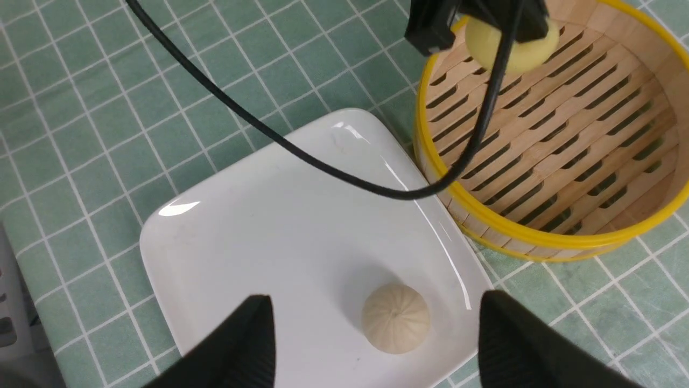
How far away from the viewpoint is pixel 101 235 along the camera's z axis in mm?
442

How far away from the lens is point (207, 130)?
1.540 ft

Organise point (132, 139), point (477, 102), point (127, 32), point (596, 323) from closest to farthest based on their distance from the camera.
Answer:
point (596, 323) < point (477, 102) < point (132, 139) < point (127, 32)

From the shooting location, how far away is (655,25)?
403mm

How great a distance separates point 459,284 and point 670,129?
0.220 metres

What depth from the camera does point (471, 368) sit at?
0.389m

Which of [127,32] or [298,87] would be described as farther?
[127,32]

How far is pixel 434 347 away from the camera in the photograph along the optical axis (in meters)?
0.387

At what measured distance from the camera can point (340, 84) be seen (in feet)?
1.559

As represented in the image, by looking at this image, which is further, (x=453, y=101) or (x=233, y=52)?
(x=233, y=52)

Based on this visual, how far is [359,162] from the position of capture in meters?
0.439

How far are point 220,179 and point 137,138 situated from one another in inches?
4.13

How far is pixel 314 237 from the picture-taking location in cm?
42.5

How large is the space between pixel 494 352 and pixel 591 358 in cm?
2.4

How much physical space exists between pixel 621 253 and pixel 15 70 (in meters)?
0.605

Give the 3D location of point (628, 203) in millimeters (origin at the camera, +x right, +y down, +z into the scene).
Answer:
(220, 0, 394)

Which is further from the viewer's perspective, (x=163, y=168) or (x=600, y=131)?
(x=163, y=168)

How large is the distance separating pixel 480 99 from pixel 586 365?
0.377 metres

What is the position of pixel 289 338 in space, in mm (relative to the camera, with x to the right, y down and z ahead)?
(-54, 111, 399)

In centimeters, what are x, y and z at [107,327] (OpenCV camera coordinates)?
(-21.0, 10.6, 41.7)

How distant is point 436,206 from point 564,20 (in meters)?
0.209

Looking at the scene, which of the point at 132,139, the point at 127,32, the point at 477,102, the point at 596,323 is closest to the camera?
the point at 596,323

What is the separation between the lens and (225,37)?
500 millimetres
